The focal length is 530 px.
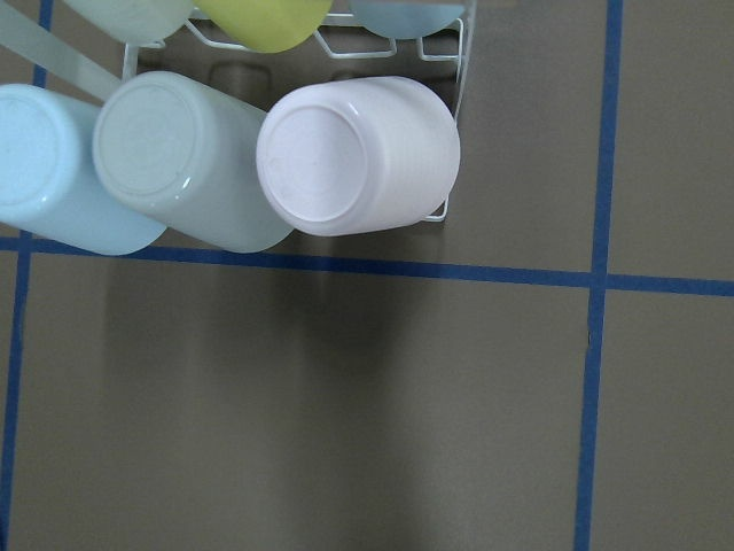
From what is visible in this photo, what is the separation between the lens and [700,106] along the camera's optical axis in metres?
0.340

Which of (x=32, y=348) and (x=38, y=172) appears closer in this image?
(x=38, y=172)

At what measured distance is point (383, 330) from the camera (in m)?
0.356

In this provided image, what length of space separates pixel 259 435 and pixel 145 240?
0.516 ft

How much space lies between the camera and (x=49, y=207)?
215 mm

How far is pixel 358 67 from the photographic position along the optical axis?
0.361 m

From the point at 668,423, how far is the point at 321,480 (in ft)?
0.747

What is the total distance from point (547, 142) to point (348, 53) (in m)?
0.147

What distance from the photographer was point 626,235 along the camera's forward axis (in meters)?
0.342

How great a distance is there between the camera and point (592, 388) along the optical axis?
13.48 inches

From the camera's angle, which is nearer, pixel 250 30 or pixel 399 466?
pixel 250 30

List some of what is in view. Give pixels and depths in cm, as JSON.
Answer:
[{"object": "pink cup", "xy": [356, 155], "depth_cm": 19.6}]

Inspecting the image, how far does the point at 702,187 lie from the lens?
0.339m

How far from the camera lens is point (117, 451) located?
371 mm

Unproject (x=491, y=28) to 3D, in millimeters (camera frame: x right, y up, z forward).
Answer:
(82, 164, 354)

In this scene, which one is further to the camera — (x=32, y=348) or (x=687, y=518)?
(x=32, y=348)

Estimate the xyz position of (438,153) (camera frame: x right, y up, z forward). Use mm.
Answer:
(31, 54, 235)

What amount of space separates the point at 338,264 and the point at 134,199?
0.555 ft
